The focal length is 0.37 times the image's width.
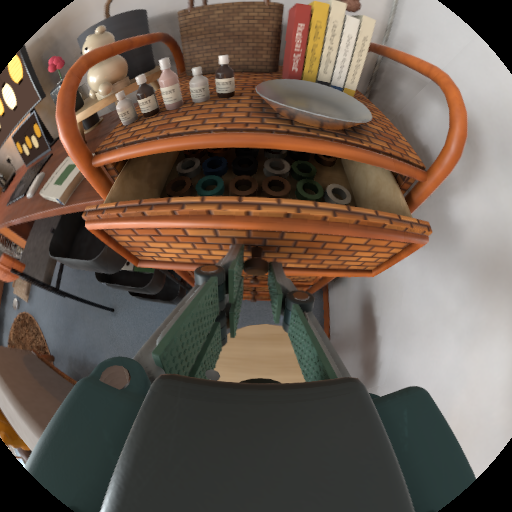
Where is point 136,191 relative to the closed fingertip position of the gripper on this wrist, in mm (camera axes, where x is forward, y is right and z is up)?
(47, -169, 116)

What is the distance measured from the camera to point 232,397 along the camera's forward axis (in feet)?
0.061

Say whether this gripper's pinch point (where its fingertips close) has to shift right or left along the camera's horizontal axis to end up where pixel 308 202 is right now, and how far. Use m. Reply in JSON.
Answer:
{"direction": "right", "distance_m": 0.042}

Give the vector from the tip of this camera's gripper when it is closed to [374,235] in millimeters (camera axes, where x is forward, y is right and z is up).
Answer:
(-33, 103, 42)

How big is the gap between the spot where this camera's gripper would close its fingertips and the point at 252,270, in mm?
13

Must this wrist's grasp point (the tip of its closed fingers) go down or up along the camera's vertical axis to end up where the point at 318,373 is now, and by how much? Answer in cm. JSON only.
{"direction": "down", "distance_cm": 2.8}

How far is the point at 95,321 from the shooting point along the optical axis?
0.817 metres

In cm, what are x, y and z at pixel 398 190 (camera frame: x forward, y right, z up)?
(18.1, 18.0, 8.3)

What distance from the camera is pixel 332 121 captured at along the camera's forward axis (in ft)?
0.439

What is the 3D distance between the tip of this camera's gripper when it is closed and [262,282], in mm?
384

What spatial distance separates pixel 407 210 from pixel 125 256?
360 mm

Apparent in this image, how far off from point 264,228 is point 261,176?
0.208 metres

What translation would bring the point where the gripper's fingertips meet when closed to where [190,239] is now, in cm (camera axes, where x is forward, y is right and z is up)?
(0.8, -6.6, 4.1)

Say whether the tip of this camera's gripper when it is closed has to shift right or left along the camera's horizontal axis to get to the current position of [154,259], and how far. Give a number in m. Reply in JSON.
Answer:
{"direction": "left", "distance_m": 0.143}

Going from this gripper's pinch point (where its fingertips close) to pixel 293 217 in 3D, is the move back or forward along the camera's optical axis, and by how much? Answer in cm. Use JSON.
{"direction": "back", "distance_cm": 3.2}

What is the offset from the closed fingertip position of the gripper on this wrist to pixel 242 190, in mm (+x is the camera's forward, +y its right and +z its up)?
(124, -22, 132)

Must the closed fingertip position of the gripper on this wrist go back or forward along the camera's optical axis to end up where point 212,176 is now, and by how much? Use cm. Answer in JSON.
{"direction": "forward", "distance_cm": 11.7}

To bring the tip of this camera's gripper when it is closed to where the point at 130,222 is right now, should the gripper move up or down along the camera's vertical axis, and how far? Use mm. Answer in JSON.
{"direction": "up", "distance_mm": 54}

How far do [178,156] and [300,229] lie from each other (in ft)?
1.105

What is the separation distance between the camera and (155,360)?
0.164 ft
